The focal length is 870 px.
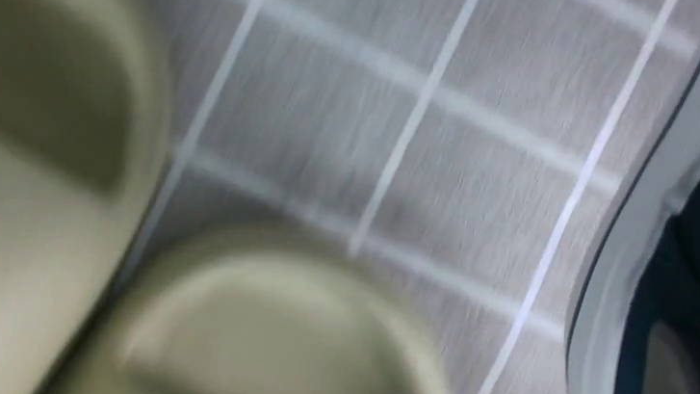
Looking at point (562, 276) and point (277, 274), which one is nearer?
point (277, 274)

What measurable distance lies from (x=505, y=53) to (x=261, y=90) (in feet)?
0.213

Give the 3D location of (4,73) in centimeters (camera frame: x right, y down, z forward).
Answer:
(-7.5, -2.7, 19.0)

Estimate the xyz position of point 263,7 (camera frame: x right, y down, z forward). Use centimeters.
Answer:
(-2.2, -4.8, 21.9)

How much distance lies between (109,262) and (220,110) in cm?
5.4

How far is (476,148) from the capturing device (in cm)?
23.1

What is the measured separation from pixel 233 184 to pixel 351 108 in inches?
1.42

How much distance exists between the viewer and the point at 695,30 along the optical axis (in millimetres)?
237

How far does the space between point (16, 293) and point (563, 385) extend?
5.84 inches

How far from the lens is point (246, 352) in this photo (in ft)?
0.665

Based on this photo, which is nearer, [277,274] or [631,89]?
[277,274]

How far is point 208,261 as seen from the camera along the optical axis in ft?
0.656

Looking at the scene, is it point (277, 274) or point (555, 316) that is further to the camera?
point (555, 316)

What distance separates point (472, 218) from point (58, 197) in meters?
0.109

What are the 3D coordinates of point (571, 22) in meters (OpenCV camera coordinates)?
(0.059, -0.047, 0.231)

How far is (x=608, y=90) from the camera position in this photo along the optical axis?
235 mm

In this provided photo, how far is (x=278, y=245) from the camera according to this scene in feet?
0.679

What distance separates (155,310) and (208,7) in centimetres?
7.6

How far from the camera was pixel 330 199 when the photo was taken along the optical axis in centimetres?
22.6

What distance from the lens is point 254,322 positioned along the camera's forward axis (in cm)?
20.2

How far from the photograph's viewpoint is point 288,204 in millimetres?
225
